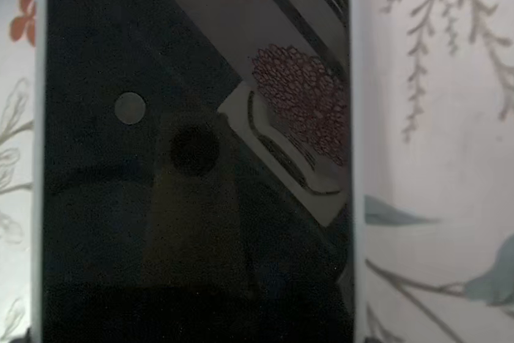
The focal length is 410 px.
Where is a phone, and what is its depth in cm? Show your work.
Pixel: (198, 207)
Opposite edges: (35, 220), (356, 223)
Span in the image = √((356 − 35)² + (223 − 220)²) = 321 px
Actual span ≈ 7.0 cm
Depth = focal length × actual span / span in the image = 410 × 7.0 / 321 = 8.9 cm
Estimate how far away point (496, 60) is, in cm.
9.8
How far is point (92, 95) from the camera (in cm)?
9.2
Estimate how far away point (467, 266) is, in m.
0.096
